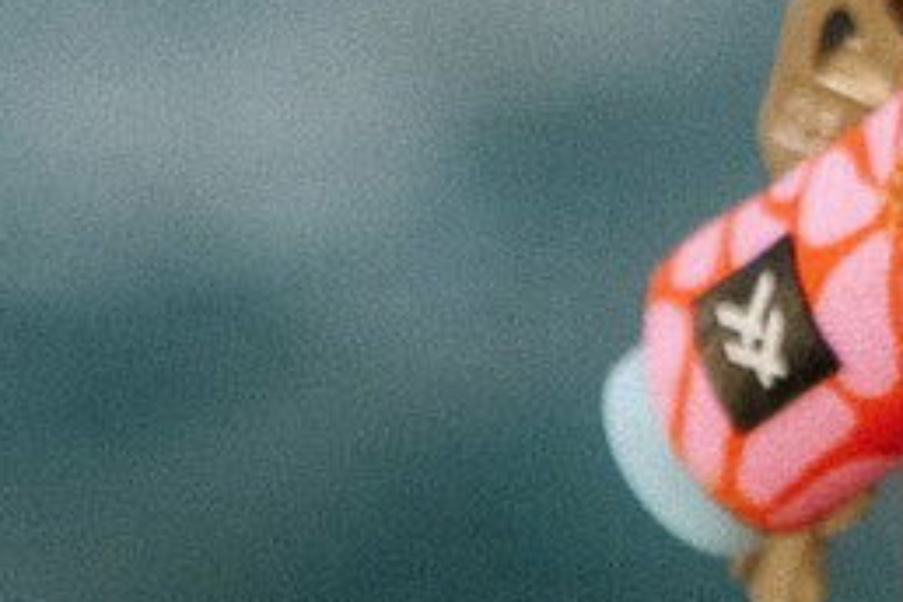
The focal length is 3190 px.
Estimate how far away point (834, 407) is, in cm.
21.3
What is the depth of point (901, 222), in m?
0.205
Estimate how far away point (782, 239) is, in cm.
21.4
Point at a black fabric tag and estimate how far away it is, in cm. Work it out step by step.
Position in the image: (761, 337)
Edges: (761, 421), (764, 250)
Size in the image = sqrt((764 - 761)**2 + (421 - 250)**2) = 171 px
True size ~ 1.2 cm
Depth = focal length * true size / size in the image = 3190 * 1.2 / 171 = 22.4 cm
